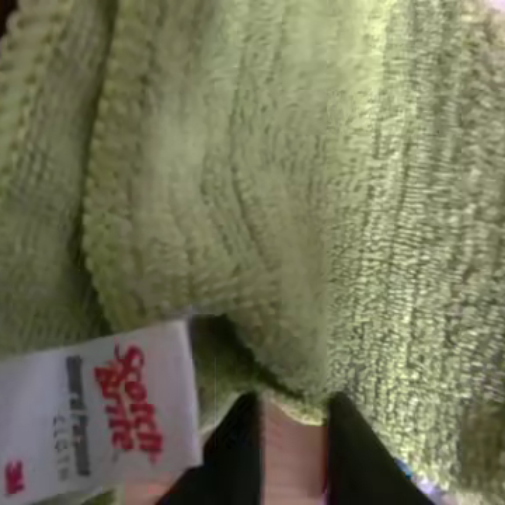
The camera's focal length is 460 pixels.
the white label left or right of hand: Left
offset from gripper axis to the cloth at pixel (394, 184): 2.6 centimetres to the right, then 4.0 centimetres up
the white label vertical displacement from fingertip boresight, wrist camera: 2.2 centimetres up
